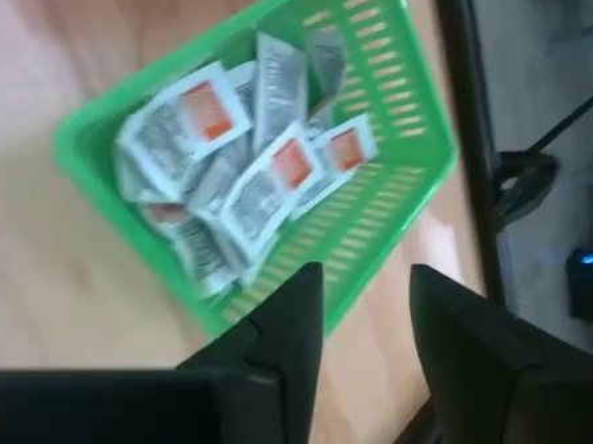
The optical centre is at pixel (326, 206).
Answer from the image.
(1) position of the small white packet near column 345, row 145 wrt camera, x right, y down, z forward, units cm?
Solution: (1.0, -3.1, 23.0)
